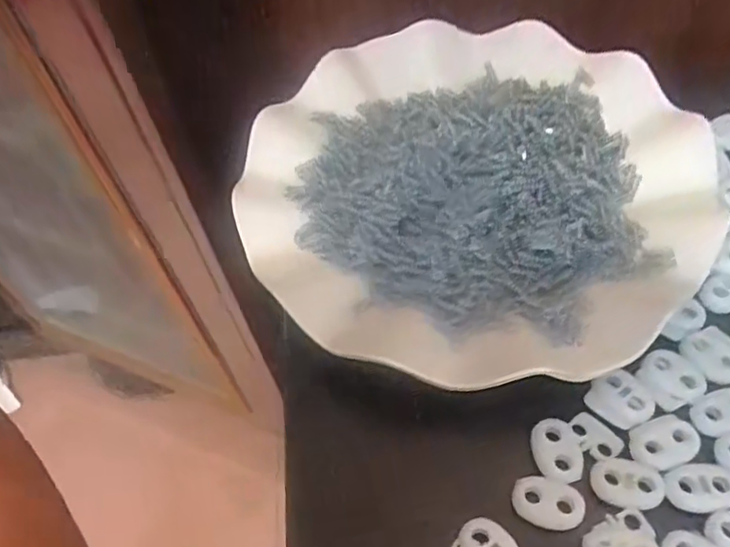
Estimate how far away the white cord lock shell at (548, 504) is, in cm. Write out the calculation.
Edges: (512, 492), (584, 516)
Physical span ≈ 2.4 cm
Span in pixels = √((584 - 512)² + (516 - 492)²) = 76 px
Focal length ≈ 630 px
Depth = focal length × physical span / span in pixels = 630 × 2.4 / 76 = 19.9 cm
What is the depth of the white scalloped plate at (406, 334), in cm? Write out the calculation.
Edges: (231, 210), (728, 210)
Physical span ≈ 19.9 cm
Span in pixels = 728 - 231 = 497 px
Depth = focal length × physical span / span in pixels = 630 × 19.9 / 497 = 25.2 cm
